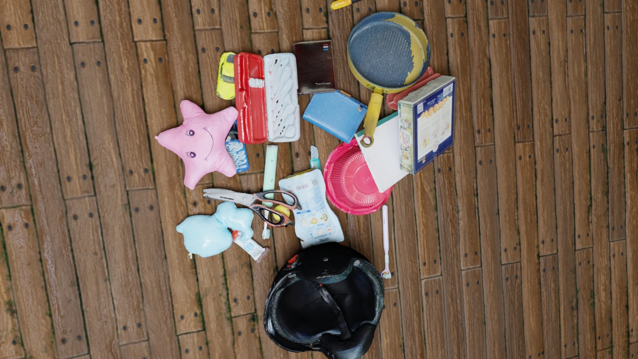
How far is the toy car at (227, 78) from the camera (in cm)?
102.4
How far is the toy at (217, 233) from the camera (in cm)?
103.4
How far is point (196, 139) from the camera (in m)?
0.96
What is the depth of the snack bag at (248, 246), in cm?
107.1
